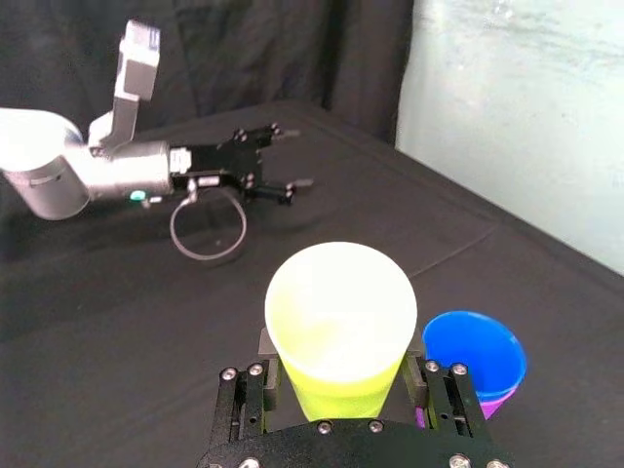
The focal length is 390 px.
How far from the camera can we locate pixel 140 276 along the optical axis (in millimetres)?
439

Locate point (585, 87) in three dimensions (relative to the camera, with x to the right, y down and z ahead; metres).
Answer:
(0.442, -0.251, 0.623)

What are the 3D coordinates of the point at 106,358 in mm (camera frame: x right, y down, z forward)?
(-195, 110, 356)

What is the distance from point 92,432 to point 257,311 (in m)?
0.171

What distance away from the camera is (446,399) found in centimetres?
14.7

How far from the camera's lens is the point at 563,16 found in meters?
0.617

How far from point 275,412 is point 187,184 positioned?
0.242 m

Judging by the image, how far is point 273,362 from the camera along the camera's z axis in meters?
0.162

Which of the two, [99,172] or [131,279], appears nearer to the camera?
[99,172]

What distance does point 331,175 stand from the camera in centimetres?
60.7

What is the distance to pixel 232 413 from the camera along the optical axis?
0.143m

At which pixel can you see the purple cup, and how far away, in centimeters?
[496, 401], 23.4 centimeters

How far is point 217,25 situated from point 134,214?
41.7 cm

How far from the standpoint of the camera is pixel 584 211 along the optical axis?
691 millimetres

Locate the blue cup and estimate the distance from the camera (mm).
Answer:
[475, 352], 289 mm

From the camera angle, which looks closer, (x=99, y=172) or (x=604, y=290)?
(x=99, y=172)

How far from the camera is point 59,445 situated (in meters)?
0.295

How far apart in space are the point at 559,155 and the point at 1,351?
0.857 meters

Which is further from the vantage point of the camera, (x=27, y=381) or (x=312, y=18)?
(x=312, y=18)
